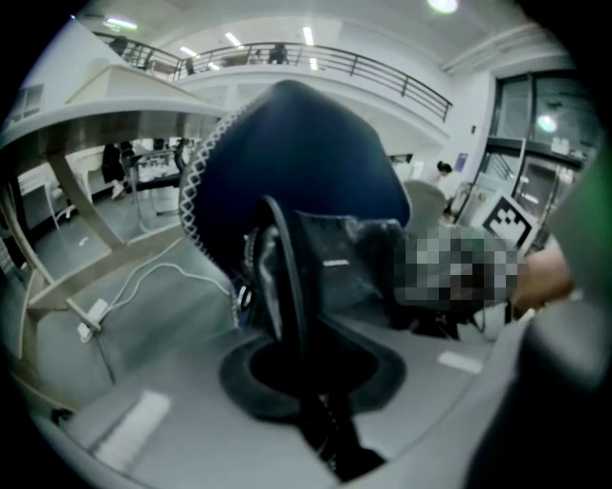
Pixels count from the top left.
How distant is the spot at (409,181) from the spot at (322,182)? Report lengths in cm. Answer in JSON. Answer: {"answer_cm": 55.0}
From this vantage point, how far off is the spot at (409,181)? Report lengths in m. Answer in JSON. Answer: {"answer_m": 0.513}
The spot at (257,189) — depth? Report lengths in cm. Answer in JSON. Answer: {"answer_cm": 15.0}
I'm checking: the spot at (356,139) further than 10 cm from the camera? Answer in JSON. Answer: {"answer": true}
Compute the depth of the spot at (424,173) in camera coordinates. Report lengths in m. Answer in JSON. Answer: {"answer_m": 2.757}
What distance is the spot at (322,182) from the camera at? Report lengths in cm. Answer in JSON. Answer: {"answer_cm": 20.2}
